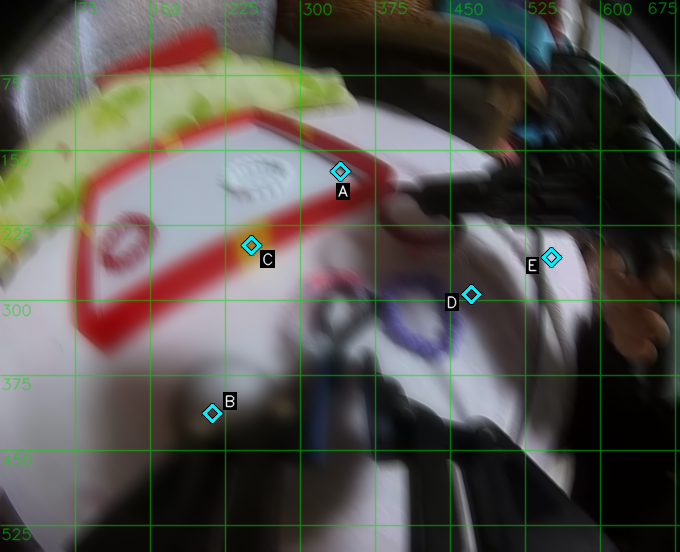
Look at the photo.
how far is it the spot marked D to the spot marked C approximately 6.1 inches
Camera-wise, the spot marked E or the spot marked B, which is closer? the spot marked B
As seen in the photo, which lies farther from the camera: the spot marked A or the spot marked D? the spot marked A
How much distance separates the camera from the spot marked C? approximately 6.1 inches
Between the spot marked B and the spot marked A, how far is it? approximately 9.4 inches
